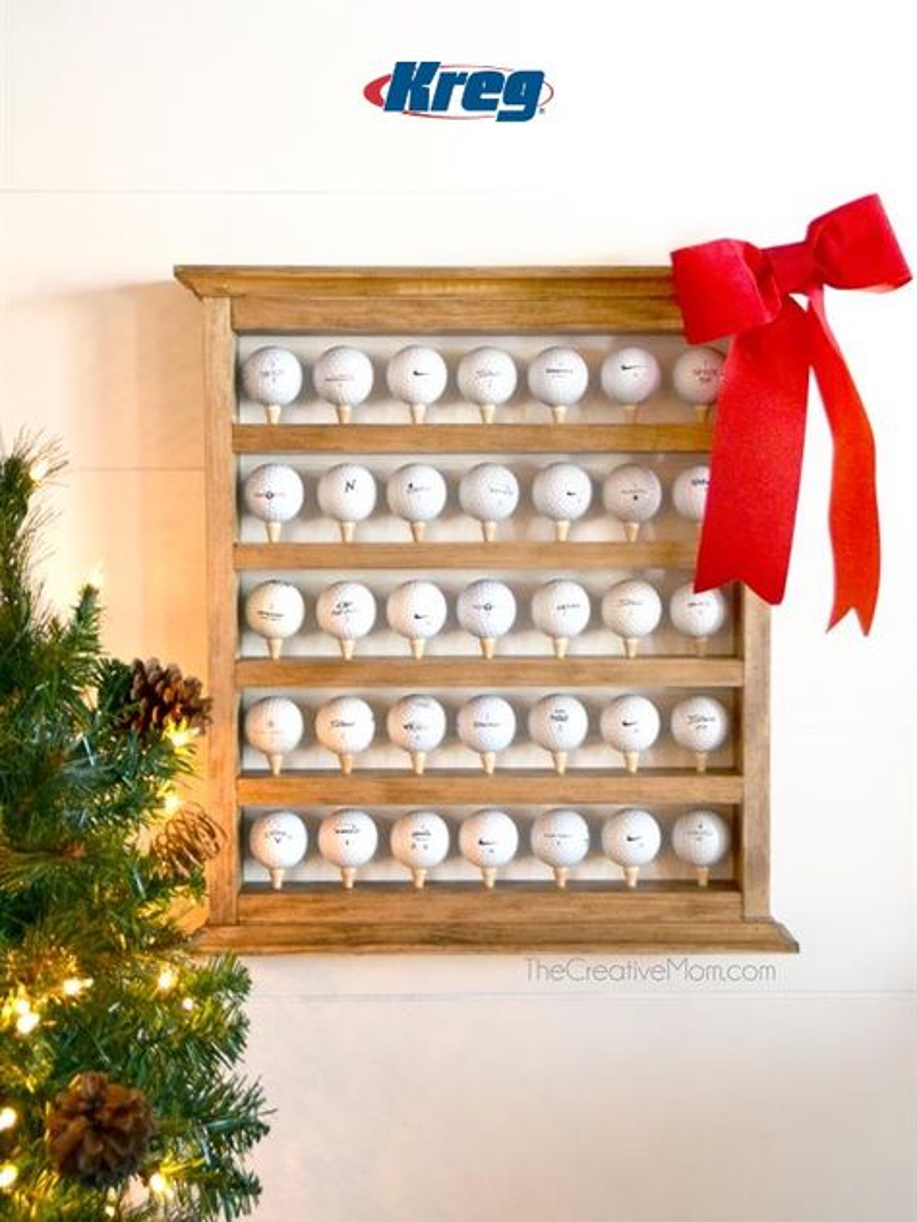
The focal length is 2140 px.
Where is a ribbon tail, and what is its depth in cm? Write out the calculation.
Position in the image: (846, 476)
Endpoints: (819, 290), (865, 631)
Apparent span = √((865 - 819)² + (631 - 290)²) = 344 px
True span ≈ 25.4 cm
Depth = focal length · true span / apparent span = 2140 · 25.4 / 344 = 158.0 cm
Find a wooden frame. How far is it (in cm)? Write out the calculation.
Position in the image: (235, 673)
Endpoints: (356, 273), (554, 946)
Apparent span = √((554 - 356)² + (946 - 273)²) = 702 px
True span ≈ 52.9 cm
Depth = focal length · true span / apparent span = 2140 · 52.9 / 702 = 161.3 cm
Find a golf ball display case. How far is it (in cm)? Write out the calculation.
Position in the image: (473, 621)
Endpoints: (385, 273), (554, 946)
Apparent span = √((554 - 385)² + (946 - 273)²) = 694 px
True span ≈ 52.6 cm
Depth = focal length · true span / apparent span = 2140 · 52.6 / 694 = 162.2 cm
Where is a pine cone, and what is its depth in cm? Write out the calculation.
Position in the image: (99, 1130)
Endpoints: (86, 1184), (111, 1081)
Apparent span = √((111 - 86)² + (1184 - 1081)²) = 106 px
True span ≈ 6.0 cm
Depth = focal length · true span / apparent span = 2140 · 6.0 / 106 = 121.1 cm
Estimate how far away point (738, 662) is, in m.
1.618
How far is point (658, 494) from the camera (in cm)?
162.7
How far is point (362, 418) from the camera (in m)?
1.664
